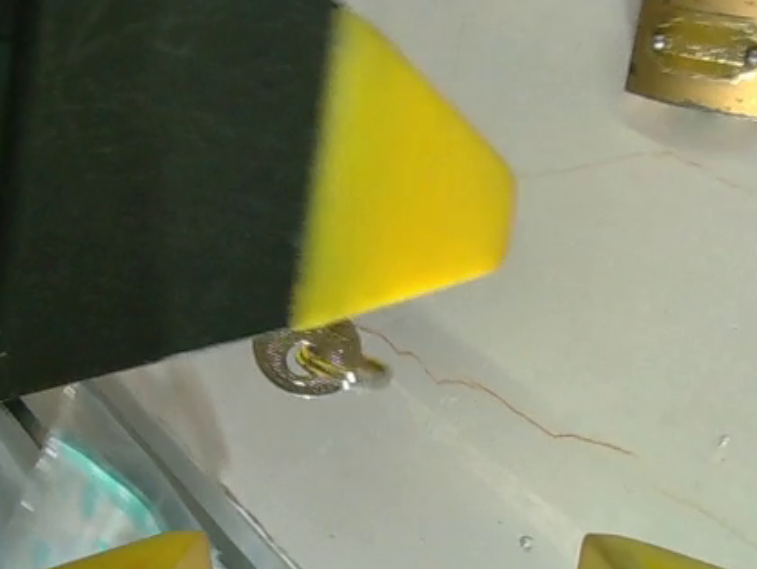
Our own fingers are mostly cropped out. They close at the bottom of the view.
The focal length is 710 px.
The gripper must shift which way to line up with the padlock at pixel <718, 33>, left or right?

right

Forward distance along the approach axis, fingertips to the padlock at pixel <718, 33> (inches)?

2.9 in

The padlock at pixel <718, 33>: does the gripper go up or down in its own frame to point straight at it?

up

